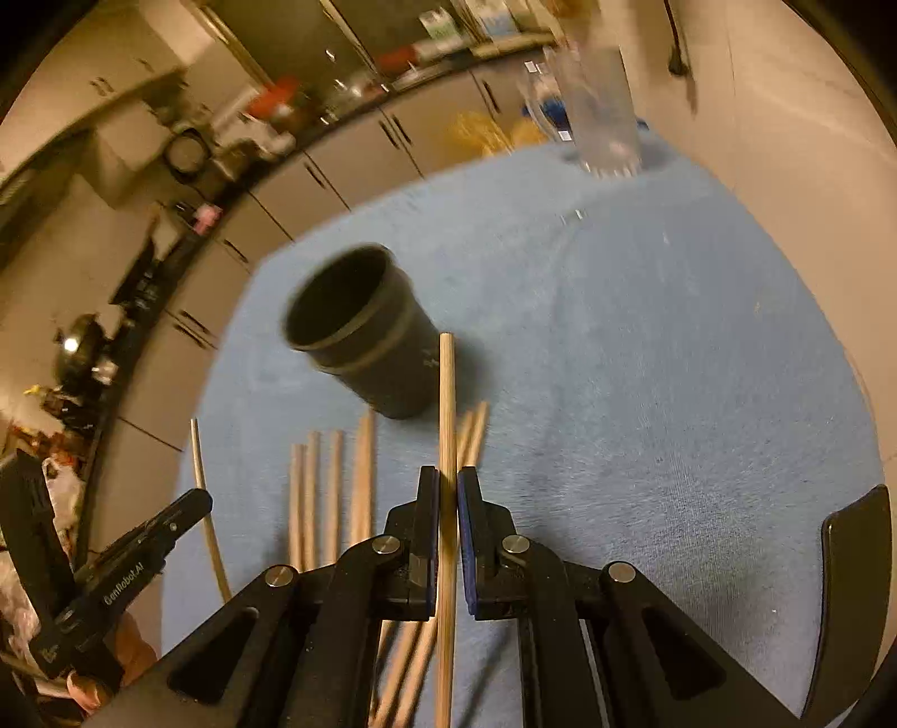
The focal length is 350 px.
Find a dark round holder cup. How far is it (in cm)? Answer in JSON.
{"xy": [375, 327], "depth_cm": 16.7}
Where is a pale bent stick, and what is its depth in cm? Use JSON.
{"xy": [216, 559], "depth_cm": 17.4}
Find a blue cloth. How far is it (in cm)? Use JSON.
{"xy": [680, 423], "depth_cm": 16.5}
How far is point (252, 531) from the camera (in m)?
0.255
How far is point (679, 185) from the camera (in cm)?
24.9
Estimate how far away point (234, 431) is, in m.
0.335
